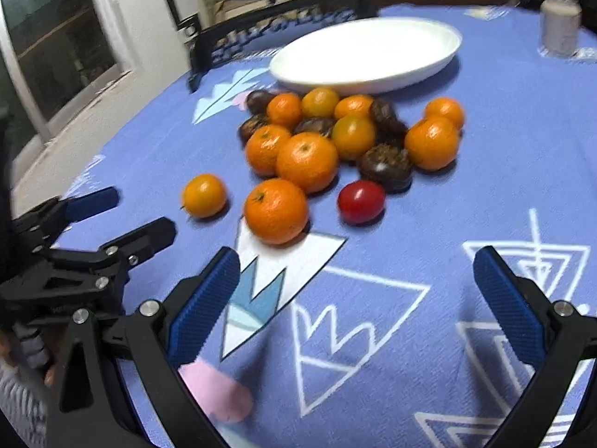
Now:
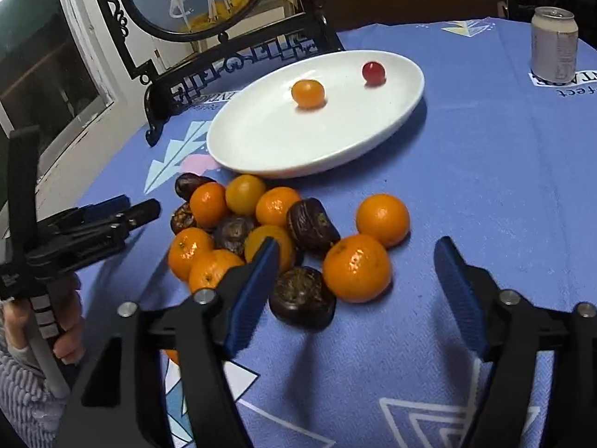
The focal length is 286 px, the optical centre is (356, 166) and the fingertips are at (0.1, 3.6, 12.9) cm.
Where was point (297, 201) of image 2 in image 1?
[375, 101]
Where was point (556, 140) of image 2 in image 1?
[561, 88]
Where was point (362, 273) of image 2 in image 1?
[437, 141]
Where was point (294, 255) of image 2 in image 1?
[374, 139]
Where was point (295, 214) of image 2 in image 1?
[378, 105]
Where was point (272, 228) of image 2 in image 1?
[356, 117]
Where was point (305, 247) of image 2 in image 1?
[387, 129]
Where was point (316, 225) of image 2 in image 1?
[395, 114]
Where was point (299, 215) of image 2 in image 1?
[382, 105]
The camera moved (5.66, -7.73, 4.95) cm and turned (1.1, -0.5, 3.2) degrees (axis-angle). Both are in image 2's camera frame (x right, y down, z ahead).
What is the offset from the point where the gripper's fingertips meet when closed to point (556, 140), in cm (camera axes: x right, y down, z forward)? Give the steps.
Match in image 1: (561, 88)
Lens distortion: too large to triangulate
Depth by eye: about 21.8 cm
Right of the camera: about 18.7 cm
Down from the camera: about -2.4 cm
From the fingertips = (right, down, depth) - fingertips = (18.7, -2.4, 21.8) - (0.1, 3.6, 12.9) = (18.6, -6.0, 8.9) cm
Between the fingers? no
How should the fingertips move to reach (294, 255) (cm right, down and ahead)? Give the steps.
Match in image 1: (374, 139)
Lens distortion: small
Without the rotation = (374, 139) rotated by (-1.1, 0.5, -3.2) degrees = (375, 143)
Shift in y = 143 - 255 = -112 px
Pixels from centre = 143 - 166 = -23 px
Depth = (focal length * move down - pixels from centre * move ahead) / shift = (286 * (-7.73) - (-23) * 4.95) / (-112) = (-2210.78 - (-113.85)) / (-112) = -2096.93 / (-112) = 18.7 cm
Right of the camera: about -4.3 cm
Down from the camera: about 6.2 cm
From the fingertips = (right, down, depth) - fingertips = (-4.3, 6.2, 18.7) - (0.1, 3.6, 12.9) = (-4.4, 2.6, 5.8) cm
Between the fingers? no
